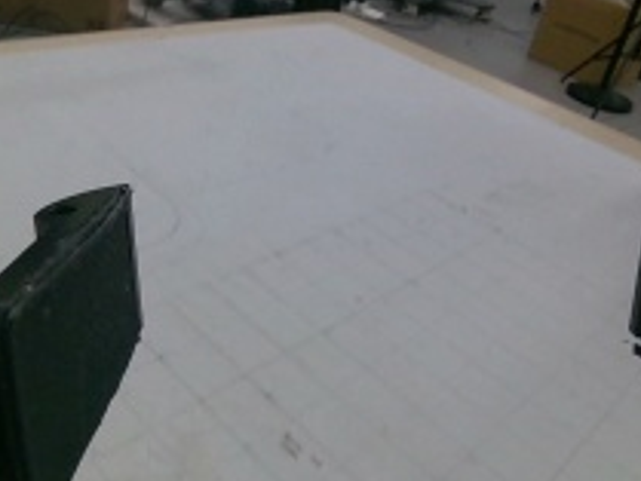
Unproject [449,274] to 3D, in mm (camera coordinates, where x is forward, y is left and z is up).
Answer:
(313, -60, -15)

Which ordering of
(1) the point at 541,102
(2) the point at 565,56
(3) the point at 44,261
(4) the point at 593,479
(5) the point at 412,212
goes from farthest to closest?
(2) the point at 565,56, (1) the point at 541,102, (5) the point at 412,212, (4) the point at 593,479, (3) the point at 44,261

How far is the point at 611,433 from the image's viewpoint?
0.25 metres

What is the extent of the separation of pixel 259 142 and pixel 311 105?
78 millimetres

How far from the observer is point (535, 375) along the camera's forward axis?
10.48 inches

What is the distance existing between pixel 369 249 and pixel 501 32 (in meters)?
3.38

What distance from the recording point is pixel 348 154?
40.0cm

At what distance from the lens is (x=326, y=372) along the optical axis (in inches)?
9.71

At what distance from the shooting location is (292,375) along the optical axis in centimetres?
24.2

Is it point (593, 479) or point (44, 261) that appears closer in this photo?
point (44, 261)

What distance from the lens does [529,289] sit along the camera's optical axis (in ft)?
1.03

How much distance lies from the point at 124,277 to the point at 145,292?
17.6cm

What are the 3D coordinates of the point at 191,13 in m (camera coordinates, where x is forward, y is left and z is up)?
(2.506, 0.496, 0.874)

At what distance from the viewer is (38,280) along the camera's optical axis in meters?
0.07

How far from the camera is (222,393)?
22.9cm

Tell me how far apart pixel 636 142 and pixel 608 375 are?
1.166ft

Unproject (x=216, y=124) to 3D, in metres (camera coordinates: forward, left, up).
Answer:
(0.402, 0.063, 0.071)

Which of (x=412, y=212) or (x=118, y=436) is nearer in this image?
(x=118, y=436)

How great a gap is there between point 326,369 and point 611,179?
0.947ft

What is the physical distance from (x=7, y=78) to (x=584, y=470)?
374 millimetres

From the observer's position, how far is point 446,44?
297.4cm

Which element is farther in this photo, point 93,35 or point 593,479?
point 93,35

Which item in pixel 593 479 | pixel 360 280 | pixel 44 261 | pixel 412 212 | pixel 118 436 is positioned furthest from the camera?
pixel 412 212
